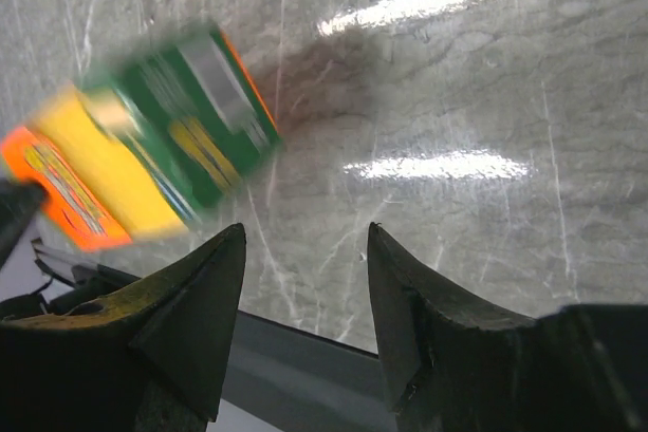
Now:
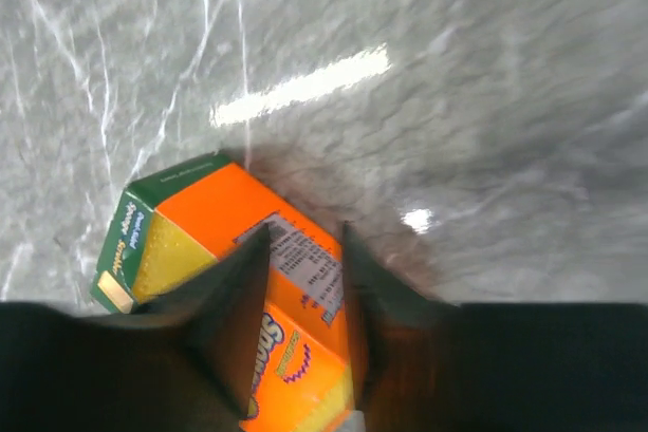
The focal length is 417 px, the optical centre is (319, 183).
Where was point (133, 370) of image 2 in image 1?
on the gripper
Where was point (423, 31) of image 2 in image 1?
out of view
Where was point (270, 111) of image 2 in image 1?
out of view
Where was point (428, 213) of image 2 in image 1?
out of view
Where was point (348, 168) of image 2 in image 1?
out of view
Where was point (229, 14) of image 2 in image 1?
out of view
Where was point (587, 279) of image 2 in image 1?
out of view
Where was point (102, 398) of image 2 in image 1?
on the gripper
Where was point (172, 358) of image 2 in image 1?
on the gripper
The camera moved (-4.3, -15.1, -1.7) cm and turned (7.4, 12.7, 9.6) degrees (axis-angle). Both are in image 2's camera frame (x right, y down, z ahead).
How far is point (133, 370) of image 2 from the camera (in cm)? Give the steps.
In image 1: it moves with the camera, so can't triangulate
Depth by eye ≈ 4.7 cm
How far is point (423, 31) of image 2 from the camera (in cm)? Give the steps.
In image 1: out of view, so can't triangulate
Depth by eye ≈ 17.1 cm
